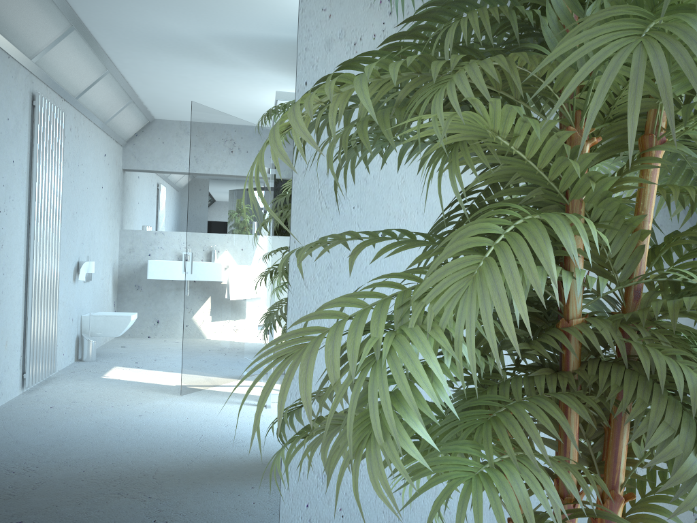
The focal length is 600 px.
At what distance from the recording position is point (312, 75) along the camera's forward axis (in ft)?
6.14

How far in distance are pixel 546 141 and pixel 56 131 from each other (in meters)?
1.52

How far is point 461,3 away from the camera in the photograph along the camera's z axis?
1.00 m

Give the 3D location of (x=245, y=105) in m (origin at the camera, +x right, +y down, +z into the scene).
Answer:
(-0.32, -0.48, 1.86)

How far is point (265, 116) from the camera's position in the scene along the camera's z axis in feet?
6.13

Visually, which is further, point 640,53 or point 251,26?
point 251,26

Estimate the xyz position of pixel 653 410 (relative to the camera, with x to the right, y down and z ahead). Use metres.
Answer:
(0.35, 0.17, 0.69)

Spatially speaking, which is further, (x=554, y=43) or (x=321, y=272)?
(x=321, y=272)

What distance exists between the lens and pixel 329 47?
188 cm

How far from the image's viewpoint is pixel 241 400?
1866mm

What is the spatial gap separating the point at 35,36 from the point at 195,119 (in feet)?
1.66

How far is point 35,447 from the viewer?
1777 millimetres

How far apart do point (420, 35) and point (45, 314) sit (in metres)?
1.36

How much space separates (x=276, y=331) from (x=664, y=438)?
135 cm

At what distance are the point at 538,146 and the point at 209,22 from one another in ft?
4.62

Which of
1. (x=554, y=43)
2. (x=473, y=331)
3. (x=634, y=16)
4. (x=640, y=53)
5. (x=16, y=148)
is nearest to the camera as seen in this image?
(x=640, y=53)

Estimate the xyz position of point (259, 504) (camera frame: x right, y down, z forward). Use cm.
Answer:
(-28, 76, 188)

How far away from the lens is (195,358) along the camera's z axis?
1.84 m

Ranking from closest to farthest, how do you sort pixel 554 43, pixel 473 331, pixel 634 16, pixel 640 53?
1. pixel 640 53
2. pixel 473 331
3. pixel 634 16
4. pixel 554 43

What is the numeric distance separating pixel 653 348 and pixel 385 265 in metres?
1.21

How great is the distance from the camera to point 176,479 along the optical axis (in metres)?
1.84

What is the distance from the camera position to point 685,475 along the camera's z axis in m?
0.63
